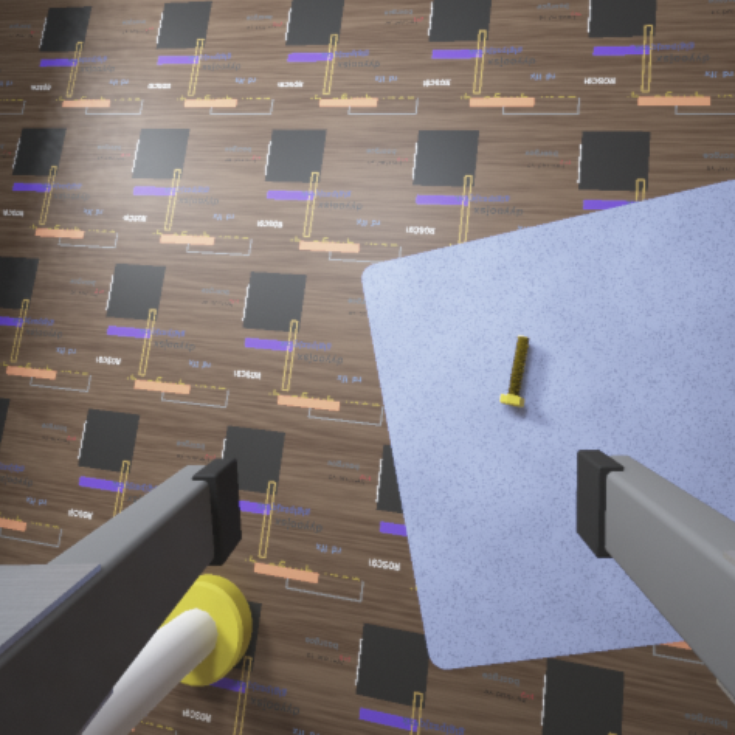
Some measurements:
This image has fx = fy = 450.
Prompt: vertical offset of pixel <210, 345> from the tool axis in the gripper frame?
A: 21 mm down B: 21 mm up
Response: B

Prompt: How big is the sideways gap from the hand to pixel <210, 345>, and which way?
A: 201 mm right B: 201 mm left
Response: B

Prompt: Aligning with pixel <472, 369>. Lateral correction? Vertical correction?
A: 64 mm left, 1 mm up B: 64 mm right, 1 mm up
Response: B

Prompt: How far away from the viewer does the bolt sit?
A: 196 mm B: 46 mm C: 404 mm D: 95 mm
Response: C

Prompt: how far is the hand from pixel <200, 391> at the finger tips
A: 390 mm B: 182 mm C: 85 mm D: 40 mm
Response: A

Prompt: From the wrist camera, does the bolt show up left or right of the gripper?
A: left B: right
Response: B

